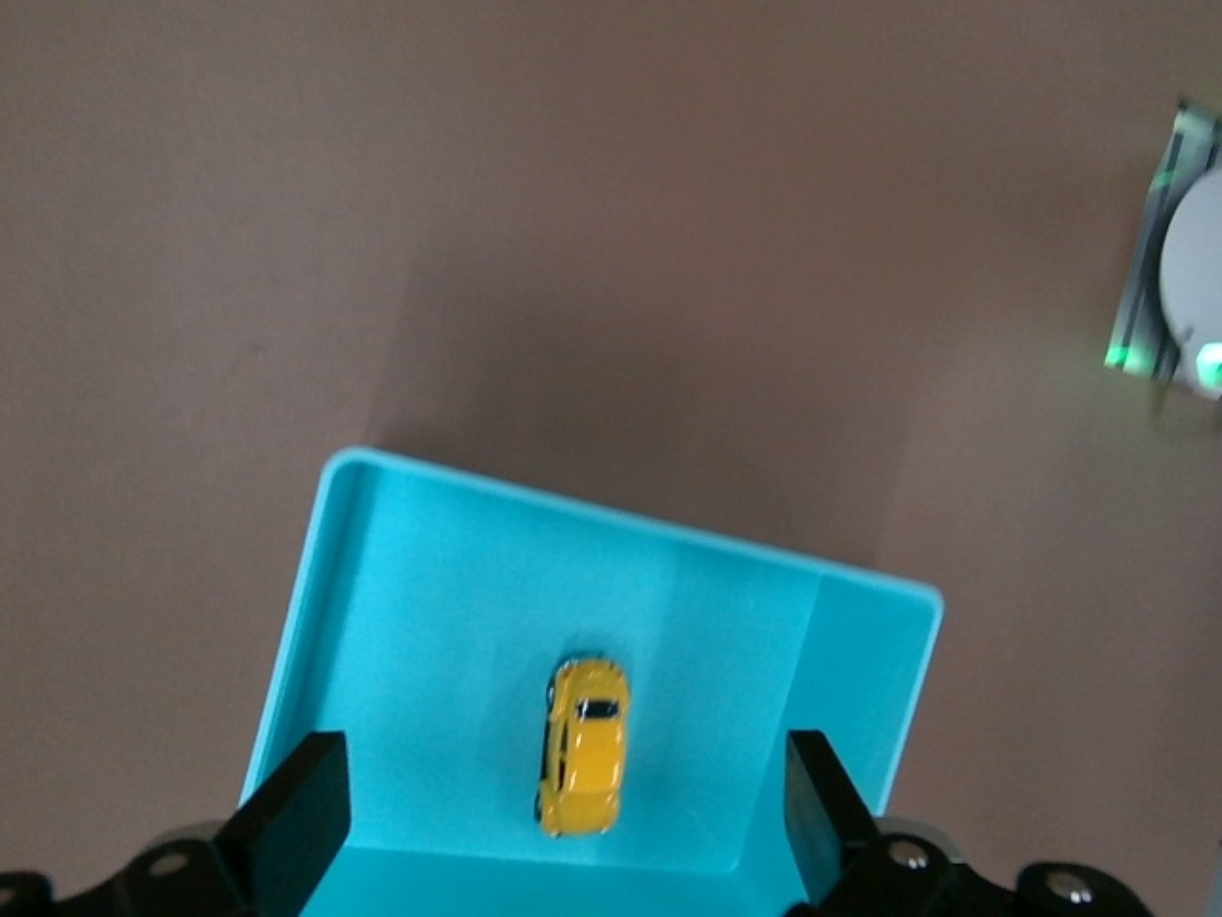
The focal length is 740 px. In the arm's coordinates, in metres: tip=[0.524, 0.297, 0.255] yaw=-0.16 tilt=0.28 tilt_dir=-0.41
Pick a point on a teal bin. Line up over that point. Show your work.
Teal bin: pixel (447, 583)
Where the gripper would land: (471, 513)
Offset right in the image ≈ -0.015 m
Offset up in the image ≈ -0.038 m
Image right, in the arm's axes = (cos(yaw), sin(yaw)) = (cos(-0.16), sin(-0.16)) = (0.987, -0.159)
Image up, in the arm's axes = (-sin(yaw), cos(yaw)) = (0.159, 0.987)
Move = offset right * image right + offset up * image up = -0.015 * (0.987, -0.159) + (-0.038) * (0.159, 0.987) = (-0.021, -0.035) m
New position = tip + move = (0.524, 0.297) + (-0.021, -0.035) = (0.503, 0.262) m
Length of the move = sqrt((-0.021)^2 + (-0.035)^2) = 0.041 m
Lined up to begin with (within 0.02 m)? 0.041 >= 0.02, so no
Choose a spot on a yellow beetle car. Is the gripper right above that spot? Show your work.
Yellow beetle car: pixel (587, 688)
Where the gripper would land: (471, 513)
Offset right in the image ≈ 0.054 m
Offset up in the image ≈ -0.097 m
Image right, in the arm's axes = (cos(yaw), sin(yaw)) = (cos(-0.16), sin(-0.16)) = (0.987, -0.159)
Image up, in the arm's axes = (-sin(yaw), cos(yaw)) = (0.159, 0.987)
Move = offset right * image right + offset up * image up = 0.054 * (0.987, -0.159) + (-0.097) * (0.159, 0.987) = (0.038, -0.104) m
New position = tip + move = (0.524, 0.297) + (0.038, -0.104) = (0.562, 0.193) m
Length of the move = sqrt(0.038^2 + (-0.104)^2) = 0.111 m
Lined up (within 0.02 m)? 0.111 >= 0.02, so no
